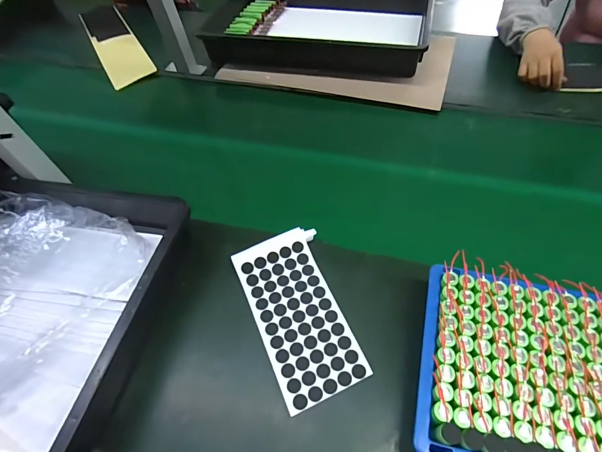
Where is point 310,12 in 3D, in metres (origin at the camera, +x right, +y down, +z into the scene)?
(0.034, -0.630, 1.032)

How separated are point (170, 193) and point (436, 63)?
34.04 inches

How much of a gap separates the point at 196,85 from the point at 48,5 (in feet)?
2.659

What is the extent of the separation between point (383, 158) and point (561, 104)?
1.308 ft

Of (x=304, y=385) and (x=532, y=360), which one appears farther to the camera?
(x=304, y=385)

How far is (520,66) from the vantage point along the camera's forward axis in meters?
0.743

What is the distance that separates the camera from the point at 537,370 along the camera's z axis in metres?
0.328

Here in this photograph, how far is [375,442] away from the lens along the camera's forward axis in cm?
38.3

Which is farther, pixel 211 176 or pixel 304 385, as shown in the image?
pixel 211 176

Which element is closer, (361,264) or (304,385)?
(304,385)

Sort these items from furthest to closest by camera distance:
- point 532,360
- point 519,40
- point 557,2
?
point 557,2, point 519,40, point 532,360

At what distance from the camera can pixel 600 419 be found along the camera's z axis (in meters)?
0.297

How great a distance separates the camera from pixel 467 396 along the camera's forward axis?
12.69 inches

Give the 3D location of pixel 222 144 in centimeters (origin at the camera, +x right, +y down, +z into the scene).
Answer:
(-23.2, -24.4, 106.9)

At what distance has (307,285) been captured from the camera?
1.634 ft

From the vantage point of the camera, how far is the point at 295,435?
39.6cm

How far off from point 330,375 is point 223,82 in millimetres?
753

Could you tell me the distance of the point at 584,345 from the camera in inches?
13.23

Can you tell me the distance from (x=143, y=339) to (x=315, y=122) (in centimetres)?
67.3

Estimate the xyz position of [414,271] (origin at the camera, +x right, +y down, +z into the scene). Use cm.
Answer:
(16.4, 6.5, 47.6)

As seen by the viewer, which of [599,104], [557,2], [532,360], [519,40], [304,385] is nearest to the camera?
[532,360]

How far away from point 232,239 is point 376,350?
0.287 m

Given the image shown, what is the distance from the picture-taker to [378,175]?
937 millimetres
